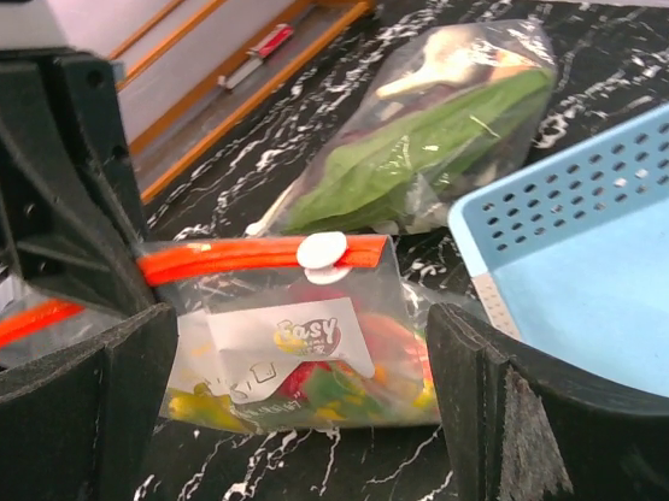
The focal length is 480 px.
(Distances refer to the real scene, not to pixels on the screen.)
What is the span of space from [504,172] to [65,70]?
0.337 metres

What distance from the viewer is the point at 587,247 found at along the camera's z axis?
0.356 meters

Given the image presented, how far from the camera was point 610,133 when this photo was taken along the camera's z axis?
1.000 ft

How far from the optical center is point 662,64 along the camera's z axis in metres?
0.428

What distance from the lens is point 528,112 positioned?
0.388 metres

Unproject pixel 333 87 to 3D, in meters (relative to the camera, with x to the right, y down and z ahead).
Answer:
(-0.002, -0.227, 0.662)

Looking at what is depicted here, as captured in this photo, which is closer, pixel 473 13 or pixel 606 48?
pixel 606 48

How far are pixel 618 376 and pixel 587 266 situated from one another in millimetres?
85

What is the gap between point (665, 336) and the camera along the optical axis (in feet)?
0.975

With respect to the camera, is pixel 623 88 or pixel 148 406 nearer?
pixel 148 406

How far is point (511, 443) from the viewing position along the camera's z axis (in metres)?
0.086

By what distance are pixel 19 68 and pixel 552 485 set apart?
215 mm

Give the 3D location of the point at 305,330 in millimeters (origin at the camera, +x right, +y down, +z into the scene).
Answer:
(-11, 29, 173)

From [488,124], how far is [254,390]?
28.9cm

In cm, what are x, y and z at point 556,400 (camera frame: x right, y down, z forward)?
(3.3, 2.3, 7.1)

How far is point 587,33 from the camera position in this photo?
0.495m

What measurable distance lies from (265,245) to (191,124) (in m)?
0.702

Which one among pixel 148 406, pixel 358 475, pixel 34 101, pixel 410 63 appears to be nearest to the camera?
pixel 148 406

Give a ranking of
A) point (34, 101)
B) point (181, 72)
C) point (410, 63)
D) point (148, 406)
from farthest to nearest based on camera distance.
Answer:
point (181, 72) > point (410, 63) > point (34, 101) > point (148, 406)

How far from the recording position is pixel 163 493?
1.307ft

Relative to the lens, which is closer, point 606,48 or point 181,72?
point 606,48

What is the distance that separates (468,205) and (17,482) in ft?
0.977

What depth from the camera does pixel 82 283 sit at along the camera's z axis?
0.708 feet
